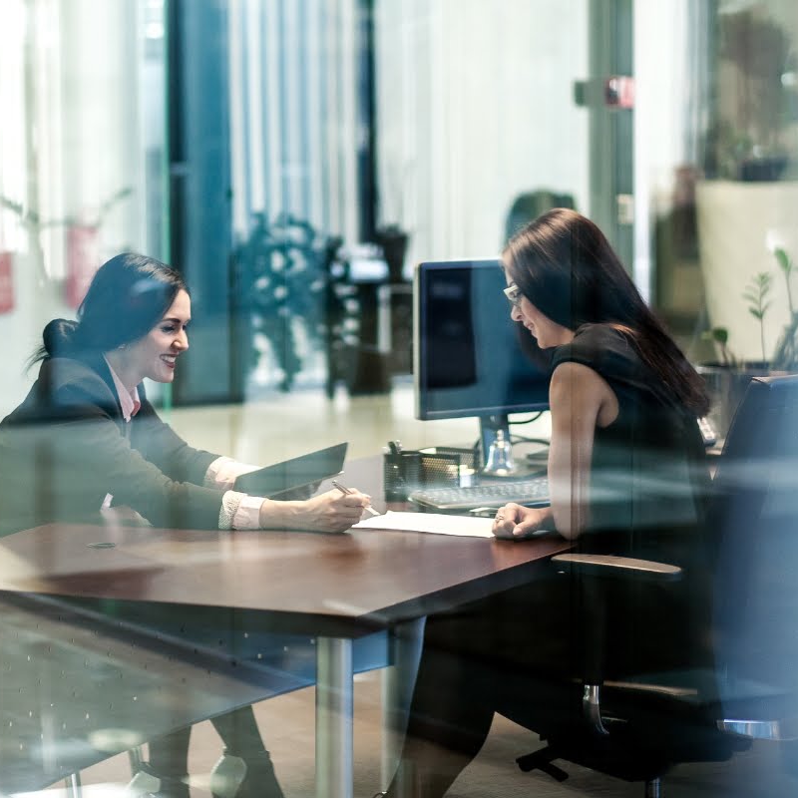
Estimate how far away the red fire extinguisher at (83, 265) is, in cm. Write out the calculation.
Edge pixels: (77, 222), (75, 309)
Physical size ≈ 22.1 cm
Size in the image = √((77 - 75)² + (309 - 222)²) = 87 px
Focal length ≈ 1300 px
Distance = focal length × physical size / size in the image = 1300 × 22.1 / 87 = 330.2 cm
